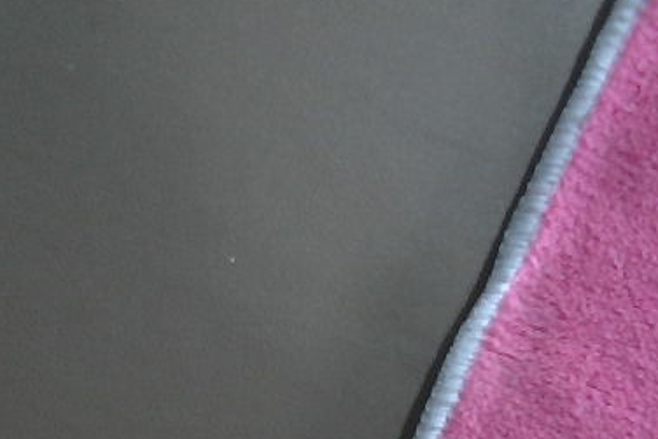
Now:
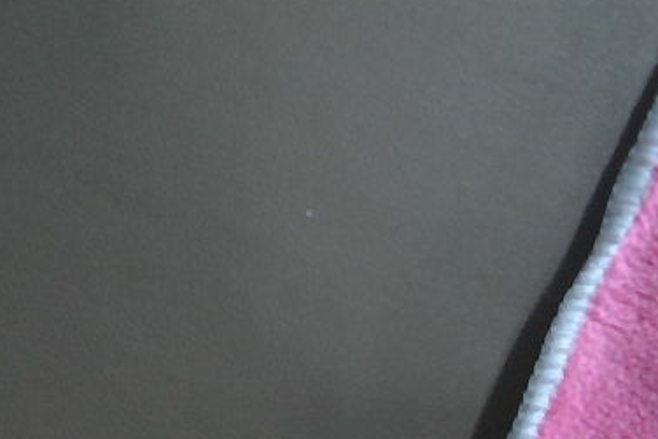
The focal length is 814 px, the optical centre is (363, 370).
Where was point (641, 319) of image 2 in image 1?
[535, 348]
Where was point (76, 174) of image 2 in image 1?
[21, 224]
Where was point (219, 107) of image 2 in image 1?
[150, 164]
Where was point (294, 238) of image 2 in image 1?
[219, 280]
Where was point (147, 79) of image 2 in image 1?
[85, 140]
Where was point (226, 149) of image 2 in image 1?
[157, 201]
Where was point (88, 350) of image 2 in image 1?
[33, 382]
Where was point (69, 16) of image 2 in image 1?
[14, 86]
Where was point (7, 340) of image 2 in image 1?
out of view
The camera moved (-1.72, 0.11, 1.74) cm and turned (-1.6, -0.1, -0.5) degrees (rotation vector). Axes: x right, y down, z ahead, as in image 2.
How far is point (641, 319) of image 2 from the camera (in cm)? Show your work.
In image 1: (535, 348)
Lens distortion: small
Corrected for the turn = (535, 348) rotated by (1.6, 0.1, 0.5) degrees = (537, 327)
Parallax in x = 537 - 641 = -104 px
Pixels from centre = 537 - 363 = 174 px
Depth = (focal length * move right - pixels from centre * move ahead) / parallax = (814 * (-1.72) - 174 * 1.74) / (-104) = (-1400.08 - 302.76) / (-104) = -1702.84 / (-104) = 16.4 cm
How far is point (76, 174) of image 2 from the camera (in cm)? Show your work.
In image 1: (21, 224)
Lens distortion: small
Corrected for the turn = (21, 224) rotated by (1.6, 0.1, 0.5) degrees = (22, 198)
Parallax in x = 22 - 76 = -54 px
Pixels from centre = 22 - 363 = -341 px
Depth = (focal length * move right - pixels from centre * move ahead) / parallax = (814 * (-1.72) - (-341) * 1.74) / (-54) = (-1400.08 - (-593.34)) / (-54) = -806.74 / (-54) = 14.9 cm
